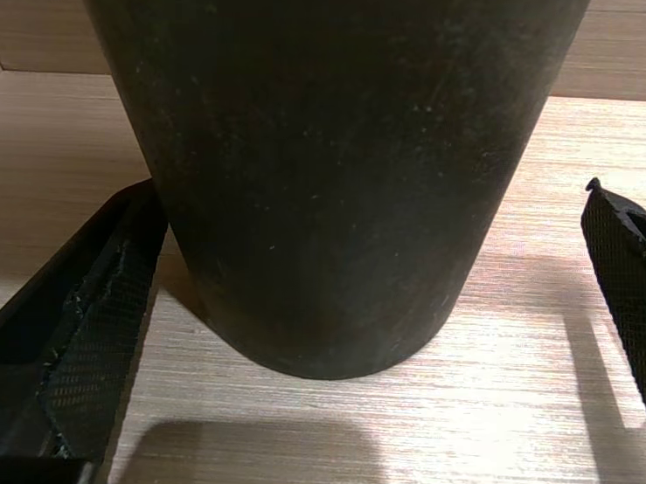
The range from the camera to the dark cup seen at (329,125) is three inches.
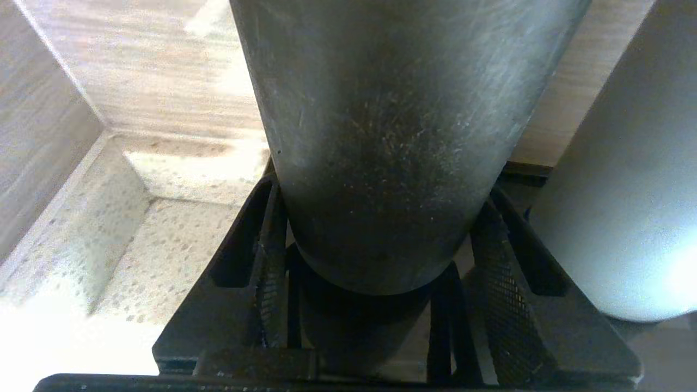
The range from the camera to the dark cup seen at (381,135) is two inches.
